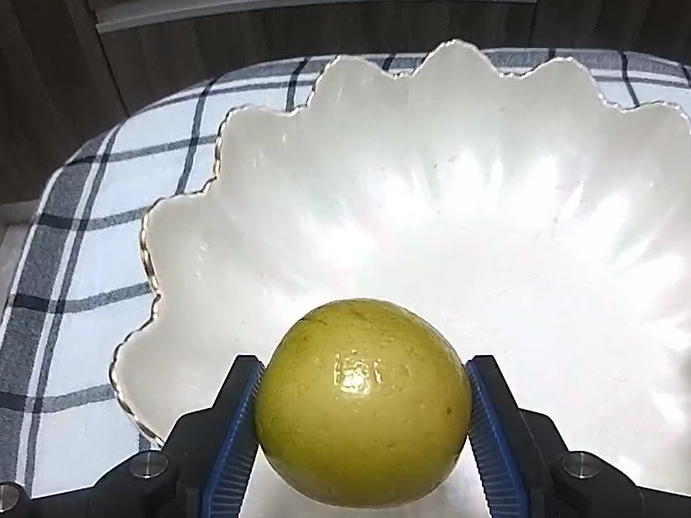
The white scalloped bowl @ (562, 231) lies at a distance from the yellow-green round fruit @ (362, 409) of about 202 mm.
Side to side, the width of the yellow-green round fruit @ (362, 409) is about 44 mm.
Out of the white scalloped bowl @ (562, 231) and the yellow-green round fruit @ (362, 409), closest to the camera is the yellow-green round fruit.
